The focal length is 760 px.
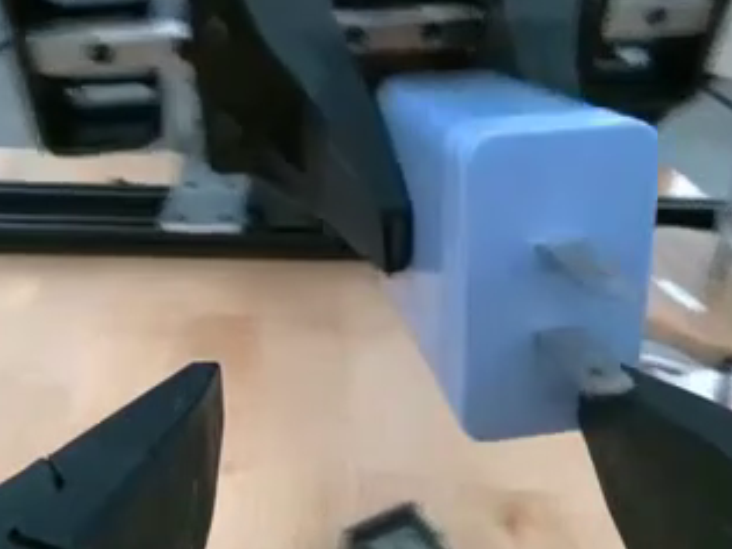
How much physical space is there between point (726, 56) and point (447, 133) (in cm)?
29.1

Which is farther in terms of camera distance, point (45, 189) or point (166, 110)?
point (45, 189)

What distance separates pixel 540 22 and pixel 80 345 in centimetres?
33.0

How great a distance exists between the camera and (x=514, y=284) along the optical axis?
10.5 cm

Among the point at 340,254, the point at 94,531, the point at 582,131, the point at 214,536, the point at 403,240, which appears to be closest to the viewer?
the point at 94,531

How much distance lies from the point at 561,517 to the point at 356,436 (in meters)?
0.100

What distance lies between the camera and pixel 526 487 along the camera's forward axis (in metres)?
0.350

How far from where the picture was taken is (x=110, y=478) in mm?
70

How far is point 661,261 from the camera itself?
472 mm

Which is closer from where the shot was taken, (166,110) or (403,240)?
(403,240)

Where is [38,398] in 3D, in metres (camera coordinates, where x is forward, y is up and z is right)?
(0.372, -0.062, -0.165)

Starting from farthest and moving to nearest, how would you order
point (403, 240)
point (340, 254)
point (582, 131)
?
1. point (340, 254)
2. point (403, 240)
3. point (582, 131)

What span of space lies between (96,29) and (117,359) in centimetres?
26.3

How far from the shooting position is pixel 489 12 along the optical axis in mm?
166

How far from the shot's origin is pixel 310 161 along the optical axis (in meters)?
0.151

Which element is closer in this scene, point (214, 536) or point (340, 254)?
point (214, 536)

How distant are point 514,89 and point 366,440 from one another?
10.35 inches

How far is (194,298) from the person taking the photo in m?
0.458

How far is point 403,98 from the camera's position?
5.20 inches

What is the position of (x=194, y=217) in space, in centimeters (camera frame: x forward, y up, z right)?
(49.8, 3.8, -11.5)

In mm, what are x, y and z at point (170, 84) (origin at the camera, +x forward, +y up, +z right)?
(187, 48, -50)

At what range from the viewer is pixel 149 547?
7.6 cm
